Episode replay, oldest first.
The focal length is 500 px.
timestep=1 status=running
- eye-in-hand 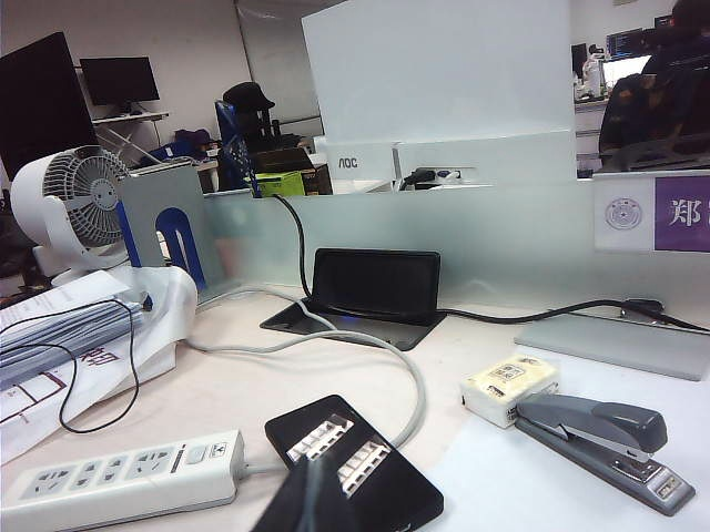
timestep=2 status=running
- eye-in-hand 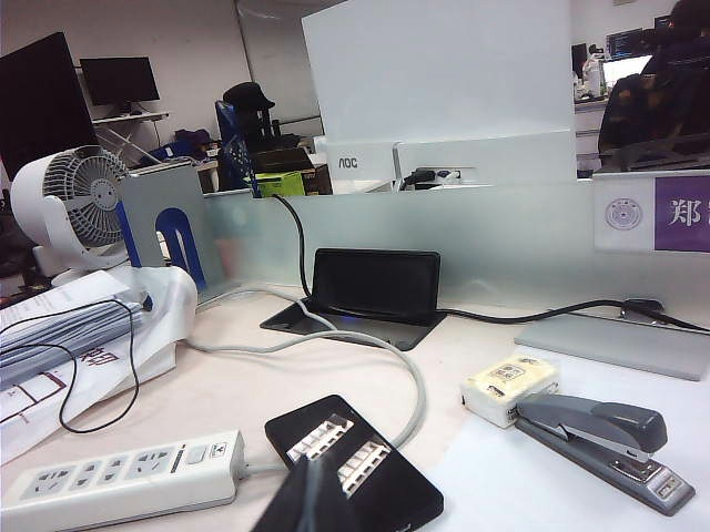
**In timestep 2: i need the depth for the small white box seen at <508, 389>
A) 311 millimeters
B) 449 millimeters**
B)

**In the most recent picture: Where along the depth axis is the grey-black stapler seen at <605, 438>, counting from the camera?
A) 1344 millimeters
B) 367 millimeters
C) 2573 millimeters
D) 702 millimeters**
B)

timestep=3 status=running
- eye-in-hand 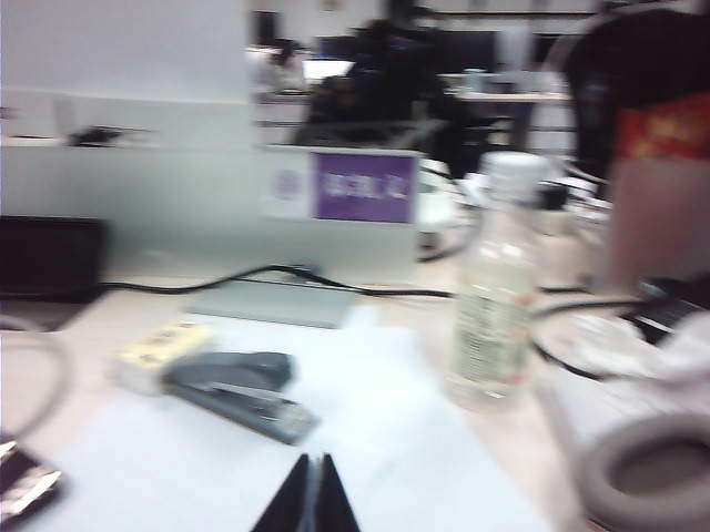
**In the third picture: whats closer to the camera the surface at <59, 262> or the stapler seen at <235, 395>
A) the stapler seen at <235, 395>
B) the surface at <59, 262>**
A)

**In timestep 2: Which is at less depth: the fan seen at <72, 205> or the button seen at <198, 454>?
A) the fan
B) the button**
B)

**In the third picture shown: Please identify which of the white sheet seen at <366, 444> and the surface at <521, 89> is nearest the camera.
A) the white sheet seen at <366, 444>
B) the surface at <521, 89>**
A)

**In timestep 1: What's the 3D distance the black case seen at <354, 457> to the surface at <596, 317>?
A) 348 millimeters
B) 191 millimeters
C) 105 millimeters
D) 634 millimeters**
A)

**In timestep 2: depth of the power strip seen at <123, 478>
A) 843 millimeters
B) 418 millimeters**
B)

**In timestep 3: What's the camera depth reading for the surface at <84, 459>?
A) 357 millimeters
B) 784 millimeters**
A)

